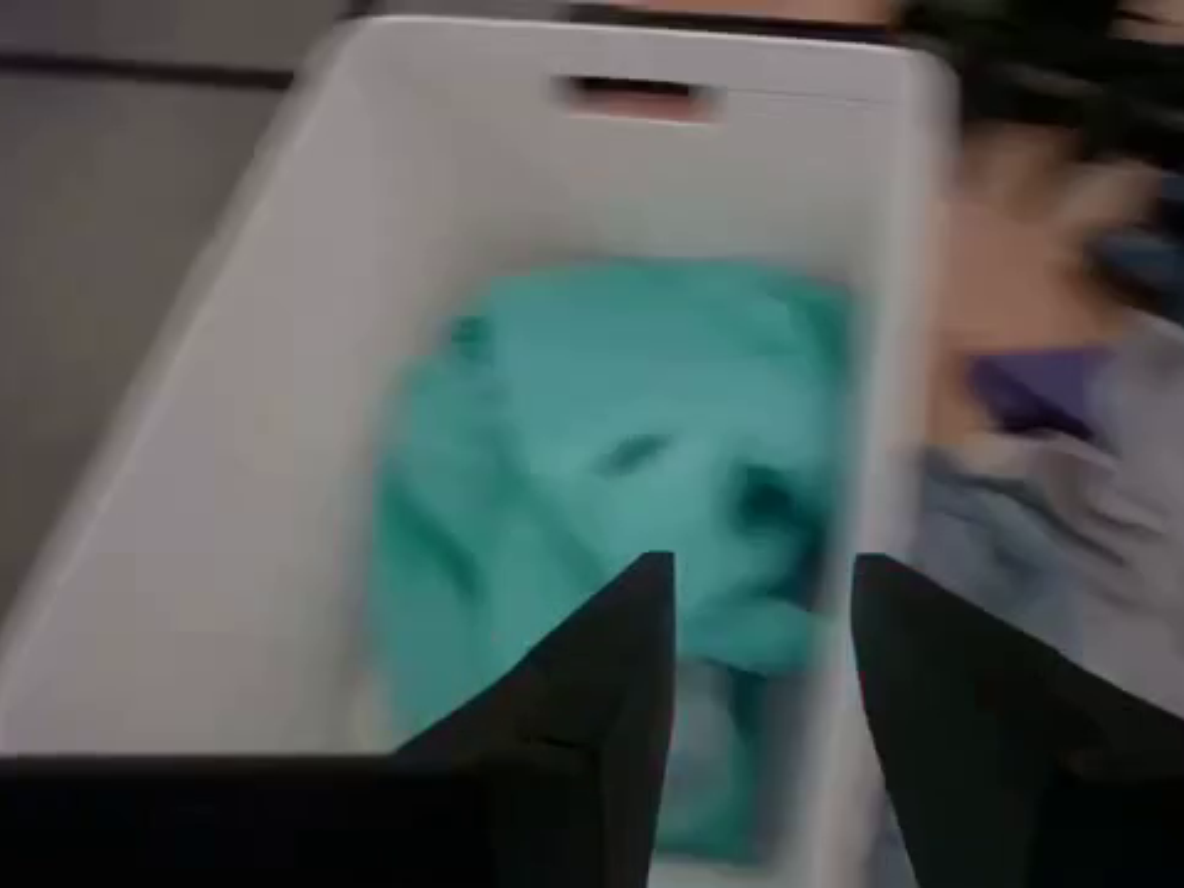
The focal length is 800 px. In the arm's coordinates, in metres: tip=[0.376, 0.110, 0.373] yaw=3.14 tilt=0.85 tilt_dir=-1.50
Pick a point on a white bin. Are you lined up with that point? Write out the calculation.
White bin: at (149, 445)
Going straight down, the gripper lands at: (777, 796)
Offset right in the image ≈ -0.243 m
Offset up in the image ≈ 0.119 m
Image right, in the arm's axes = (cos(yaw), sin(yaw)) = (cos(3.14), sin(3.14)) = (-1.000, 0.002)
Image up, in the arm's axes = (-sin(yaw), cos(yaw)) = (-0.002, -1.000)
Move = offset right × image right + offset up × image up = -0.243 × (-1.000, 0.002) + 0.119 × (-0.002, -1.000) = (0.243, -0.119) m
Goal = tip + move = (0.376, 0.110) + (0.243, -0.119) = (0.619, -0.009) m
Distance to move = √(0.243² + (-0.119)²) = 0.271 m
Lined up (within 0.02 m)? 0.271 ≥ 0.02, so no
